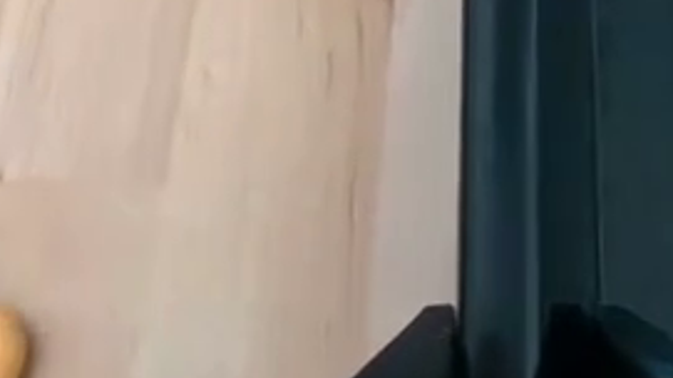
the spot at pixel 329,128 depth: 0.173 metres
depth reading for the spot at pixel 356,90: 0.174 metres
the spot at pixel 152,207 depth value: 0.176 metres
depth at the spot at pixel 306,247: 0.165 metres
